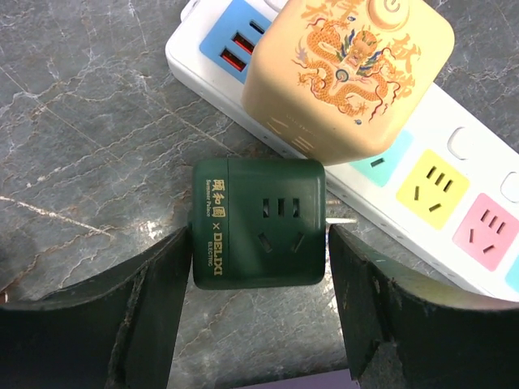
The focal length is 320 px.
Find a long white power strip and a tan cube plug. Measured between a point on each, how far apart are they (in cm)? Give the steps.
Long white power strip: at (440, 190), depth ~ 17.3 cm
Tan cube plug: at (343, 69), depth ~ 10.3 cm
Offset across the image ~ 8.1 cm
Depth offset = 17.3 - 10.3 = 7.0 cm
Distance = sqrt(offset across the image**2 + depth offset**2) = sqrt(8.1**2 + 7.0**2) = 10.7 cm
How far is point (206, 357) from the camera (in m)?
0.19
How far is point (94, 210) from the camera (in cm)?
17.6
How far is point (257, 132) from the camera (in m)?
0.18
